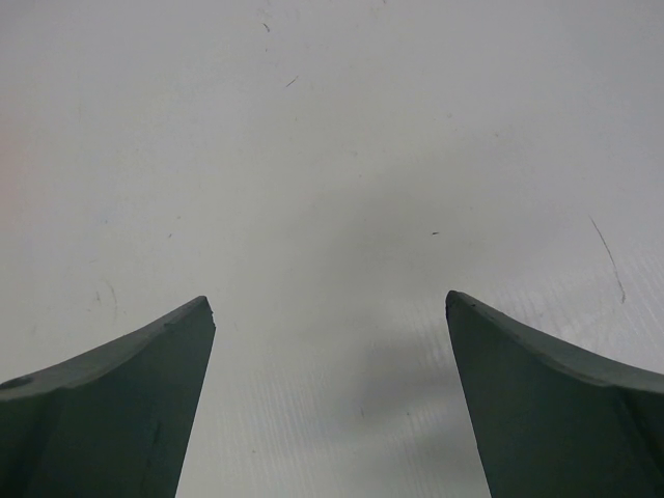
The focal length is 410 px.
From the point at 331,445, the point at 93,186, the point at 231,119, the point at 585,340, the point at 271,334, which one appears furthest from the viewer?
the point at 93,186

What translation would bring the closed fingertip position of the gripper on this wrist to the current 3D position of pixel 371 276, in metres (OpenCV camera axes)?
(0.026, -0.003, 0.113)

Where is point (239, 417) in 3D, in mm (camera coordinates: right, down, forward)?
(-63, 110, 272)

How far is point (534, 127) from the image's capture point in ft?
0.819

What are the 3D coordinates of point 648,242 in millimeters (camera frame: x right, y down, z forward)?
(170, -7, 216)

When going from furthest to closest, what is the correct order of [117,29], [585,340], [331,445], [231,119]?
1. [117,29]
2. [231,119]
3. [331,445]
4. [585,340]

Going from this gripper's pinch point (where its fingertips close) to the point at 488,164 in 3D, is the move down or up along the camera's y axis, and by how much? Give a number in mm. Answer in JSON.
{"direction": "up", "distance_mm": 74}

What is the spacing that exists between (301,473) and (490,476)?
16.9cm

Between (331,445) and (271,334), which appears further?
(271,334)

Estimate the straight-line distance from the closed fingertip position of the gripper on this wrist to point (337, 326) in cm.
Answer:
11.7

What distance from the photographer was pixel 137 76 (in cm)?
39.2

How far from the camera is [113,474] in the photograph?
0.082 meters

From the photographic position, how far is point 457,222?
252mm

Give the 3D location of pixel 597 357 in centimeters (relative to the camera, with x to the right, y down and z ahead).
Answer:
(5.7, 2.2, 8.7)

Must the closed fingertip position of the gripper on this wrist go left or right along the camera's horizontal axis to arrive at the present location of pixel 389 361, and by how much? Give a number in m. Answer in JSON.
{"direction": "right", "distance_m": 0.036}

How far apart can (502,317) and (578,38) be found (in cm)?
23.3

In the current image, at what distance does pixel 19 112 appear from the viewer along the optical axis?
0.449m

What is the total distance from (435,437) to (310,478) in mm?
81

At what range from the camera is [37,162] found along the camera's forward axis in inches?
16.30

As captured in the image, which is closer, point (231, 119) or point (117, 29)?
point (231, 119)

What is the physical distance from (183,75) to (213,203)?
0.460ft

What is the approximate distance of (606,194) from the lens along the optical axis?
0.747 feet

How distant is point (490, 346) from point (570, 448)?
0.123ft

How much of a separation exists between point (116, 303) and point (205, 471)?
6.04 inches

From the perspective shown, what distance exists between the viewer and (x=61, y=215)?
15.02 inches

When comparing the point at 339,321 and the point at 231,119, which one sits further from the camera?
the point at 231,119

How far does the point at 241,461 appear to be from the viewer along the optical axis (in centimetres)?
26.4
